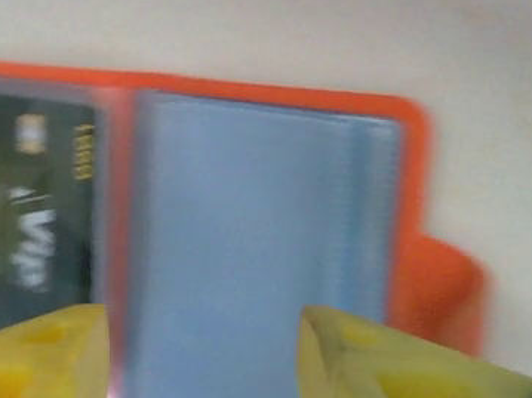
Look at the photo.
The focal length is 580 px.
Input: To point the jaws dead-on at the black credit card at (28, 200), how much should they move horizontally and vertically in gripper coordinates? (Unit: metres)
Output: 0.052 metres left; 0.026 metres down.
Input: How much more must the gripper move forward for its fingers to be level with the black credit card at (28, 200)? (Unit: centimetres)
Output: 7.7 centimetres.
